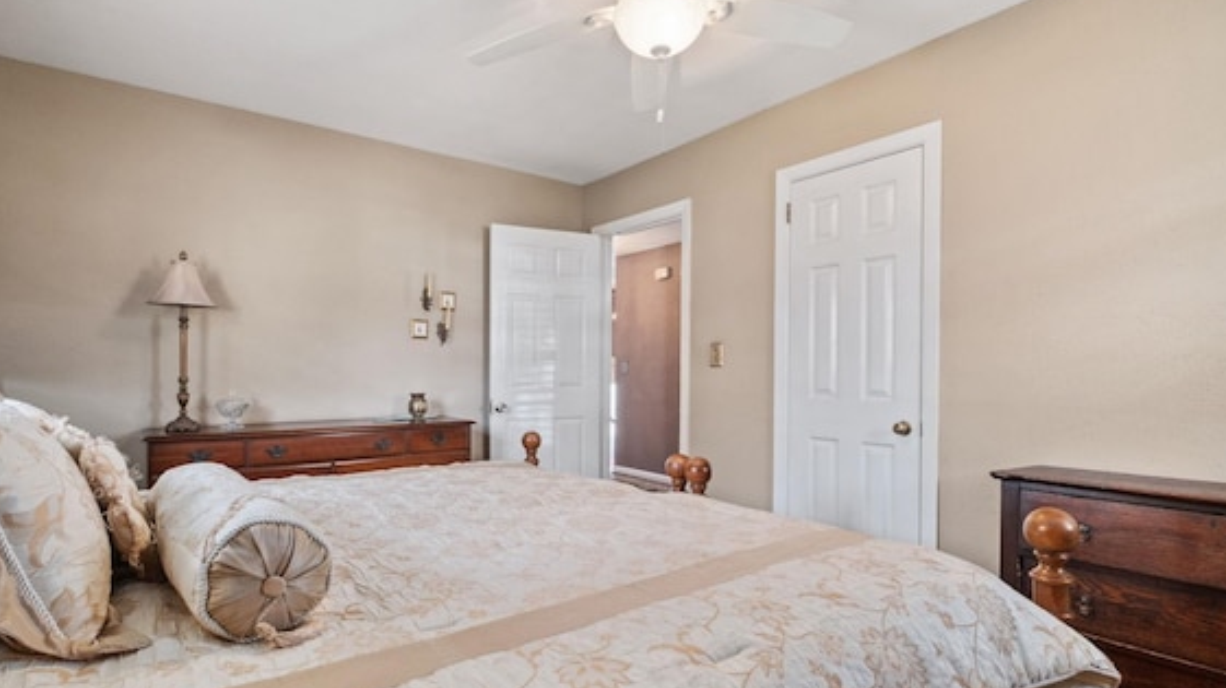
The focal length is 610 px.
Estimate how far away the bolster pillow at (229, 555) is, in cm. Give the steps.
Endpoints: (158, 558), (333, 558)
Actual size ≈ 24.6 cm
Size in pixels = 333 - 158 = 175 px
Distance from the camera = focal length · actual size / size in pixels = 610 · 24.6 / 175 = 85.7 cm
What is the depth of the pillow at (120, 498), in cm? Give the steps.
Endpoints: (94, 436), (154, 579)
Actual size ≈ 28.8 cm
Size in pixels = √((154 - 94)² + (579 - 436)²) = 155 px
Distance from the camera = focal length · actual size / size in pixels = 610 · 28.8 / 155 = 113.3 cm
